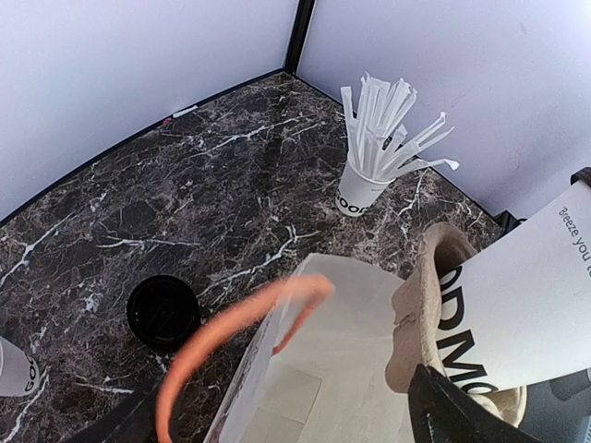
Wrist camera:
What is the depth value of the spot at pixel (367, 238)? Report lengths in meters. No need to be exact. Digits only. 0.54
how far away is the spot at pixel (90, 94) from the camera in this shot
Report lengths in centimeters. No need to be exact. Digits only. 45
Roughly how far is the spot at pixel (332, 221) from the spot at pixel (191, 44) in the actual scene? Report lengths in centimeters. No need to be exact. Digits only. 46
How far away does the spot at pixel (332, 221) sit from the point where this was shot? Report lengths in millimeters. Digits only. 552
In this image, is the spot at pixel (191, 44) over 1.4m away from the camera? no
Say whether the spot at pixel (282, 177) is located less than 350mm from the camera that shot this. no
